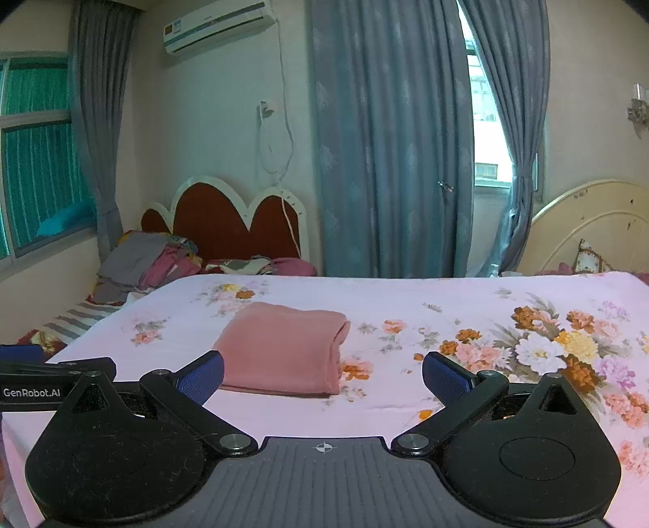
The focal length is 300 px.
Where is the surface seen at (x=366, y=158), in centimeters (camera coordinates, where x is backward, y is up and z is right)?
(-149.2, 65.3, 21.9)

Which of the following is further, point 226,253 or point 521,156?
point 226,253

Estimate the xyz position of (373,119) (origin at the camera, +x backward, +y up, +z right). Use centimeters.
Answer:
(-140.4, 85.0, 25.3)

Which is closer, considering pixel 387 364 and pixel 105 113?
pixel 387 364

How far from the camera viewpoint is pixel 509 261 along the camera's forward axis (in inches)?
56.60

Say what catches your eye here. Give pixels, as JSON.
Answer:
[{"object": "wall air conditioner", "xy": [219, 27]}]

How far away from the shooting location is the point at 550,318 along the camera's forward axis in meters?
0.582

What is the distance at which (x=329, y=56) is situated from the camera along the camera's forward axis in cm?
132.2

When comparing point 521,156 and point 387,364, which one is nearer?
point 387,364

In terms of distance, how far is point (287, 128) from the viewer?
63.49 inches

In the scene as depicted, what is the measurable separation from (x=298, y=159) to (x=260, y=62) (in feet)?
2.330

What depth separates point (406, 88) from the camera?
4.244 feet

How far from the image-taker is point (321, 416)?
406 mm

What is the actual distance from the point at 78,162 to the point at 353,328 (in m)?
2.149

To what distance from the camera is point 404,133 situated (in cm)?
139.8

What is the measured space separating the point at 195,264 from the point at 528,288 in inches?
69.29

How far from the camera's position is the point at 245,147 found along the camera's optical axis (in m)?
1.705

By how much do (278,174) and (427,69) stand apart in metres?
1.062
